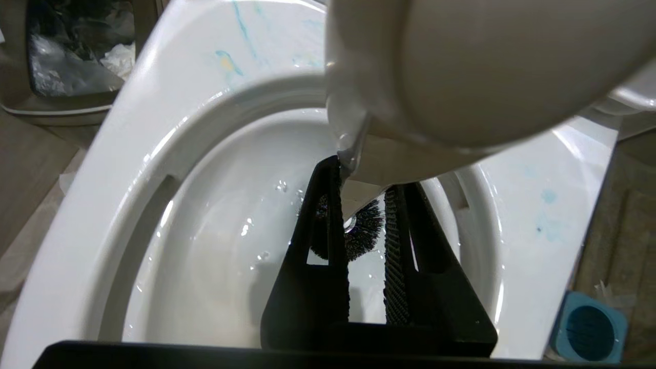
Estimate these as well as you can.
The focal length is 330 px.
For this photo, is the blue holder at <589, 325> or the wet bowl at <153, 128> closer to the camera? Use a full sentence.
Comparing the blue holder at <589, 325> with the wet bowl at <153, 128>, the nearer to the camera is the wet bowl.
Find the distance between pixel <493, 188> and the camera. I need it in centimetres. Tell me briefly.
In camera coordinates, pixel <493, 188> has a depth of 26.6 cm.
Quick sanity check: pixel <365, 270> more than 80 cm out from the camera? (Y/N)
N
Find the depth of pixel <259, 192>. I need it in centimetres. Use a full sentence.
Seen from the camera, pixel <259, 192> lies at a depth of 37.9 cm.
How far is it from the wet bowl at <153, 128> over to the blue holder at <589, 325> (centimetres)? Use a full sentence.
The wet bowl at <153, 128> and the blue holder at <589, 325> sit about 65.8 cm from each other.
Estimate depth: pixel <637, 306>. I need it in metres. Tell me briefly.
Pixel <637, 306> appears at a camera distance of 0.666 m.
